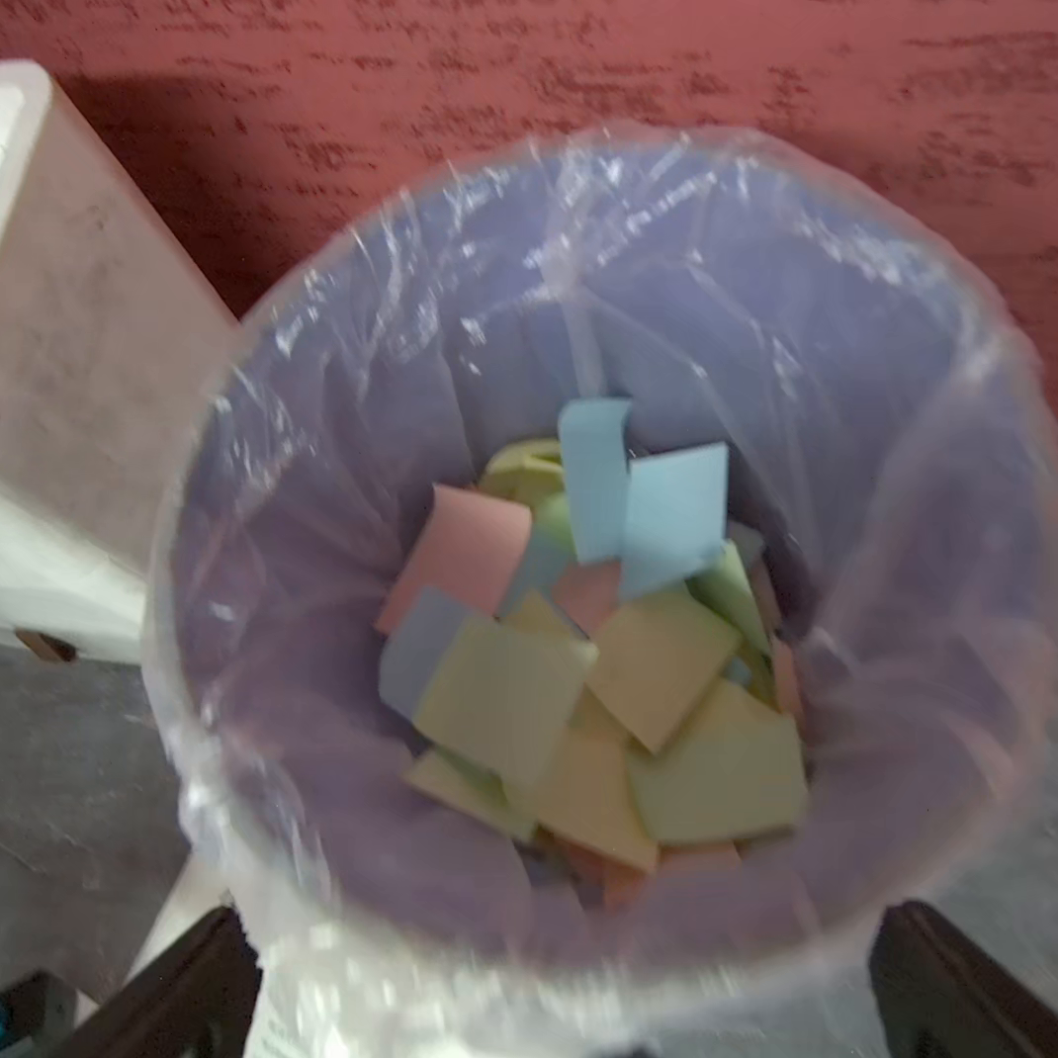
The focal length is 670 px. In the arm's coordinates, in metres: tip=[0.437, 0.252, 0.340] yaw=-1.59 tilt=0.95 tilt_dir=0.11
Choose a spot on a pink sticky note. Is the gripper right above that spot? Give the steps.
Pink sticky note: pixel (474, 538)
Going straight down, the gripper lands at: (601, 943)
Error right in the picture: about -0.067 m
Error up in the picture: about 0.153 m
Picture right, in the arm's axes = (cos(yaw), sin(yaw)) = (cos(-1.59), sin(-1.59)) = (-0.019, -1.000)
Picture up, in the arm's axes = (-sin(yaw), cos(yaw)) = (1.000, -0.019)
Move = error right * picture right + error up * picture up = -0.067 * (-0.019, -1.000) + 0.153 * (1.000, -0.019) = (0.154, 0.064) m
Target = tip + move = (0.437, 0.252) + (0.154, 0.064) = (0.591, 0.316) m
Distance to move = sqrt(0.154^2 + 0.064^2) = 0.167 m
Lined up (within 0.02 m)? 0.167 >= 0.02, so no
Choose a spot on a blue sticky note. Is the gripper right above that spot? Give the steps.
Blue sticky note: pixel (592, 418)
Going straight down, the gripper lands at: (601, 943)
Error right in the picture: about -0.010 m
Error up in the picture: about 0.204 m
Picture right, in the arm's axes = (cos(yaw), sin(yaw)) = (cos(-1.59), sin(-1.59)) = (-0.019, -1.000)
Picture up, in the arm's axes = (-sin(yaw), cos(yaw)) = (1.000, -0.019)
Move = error right * picture right + error up * picture up = -0.010 * (-0.019, -1.000) + 0.204 * (1.000, -0.019) = (0.204, 0.006) m
Target = tip + move = (0.437, 0.252) + (0.204, 0.006) = (0.641, 0.258) m
Distance to move = sqrt(0.204^2 + 0.006^2) = 0.204 m
Lined up (within 0.02 m)? 0.204 >= 0.02, so no
